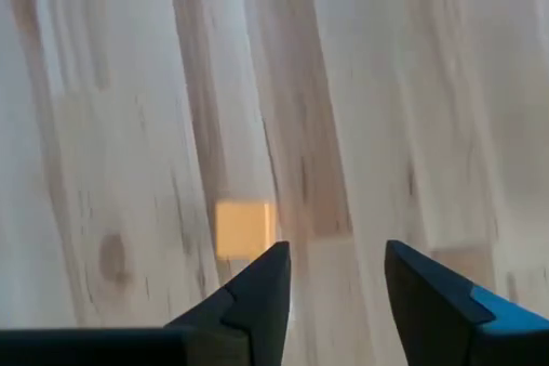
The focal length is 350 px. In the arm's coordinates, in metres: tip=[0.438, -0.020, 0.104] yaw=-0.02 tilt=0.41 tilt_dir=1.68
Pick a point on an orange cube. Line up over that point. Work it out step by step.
Orange cube: at (244, 229)
Spot straight below the gripper: (335, 234)
Error right in the image ~ -0.049 m
Error up in the image ~ 0.005 m
Image right, in the arm's axes = (cos(yaw), sin(yaw)) = (cos(-0.02), sin(-0.02)) = (1.000, -0.020)
Image up, in the arm's axes = (-sin(yaw), cos(yaw)) = (0.020, 1.000)
Move = error right * image right + error up * image up = -0.049 * (1.000, -0.020) + 0.005 * (0.020, 1.000) = (-0.049, 0.006) m
Goal = tip + move = (0.438, -0.020) + (-0.049, 0.006) = (0.389, -0.014) m
Length of the move = sqrt((-0.049)**2 + 0.006**2) = 0.049 m
Lined up before moving (within 0.02 m)? 0.049 >= 0.02, so no
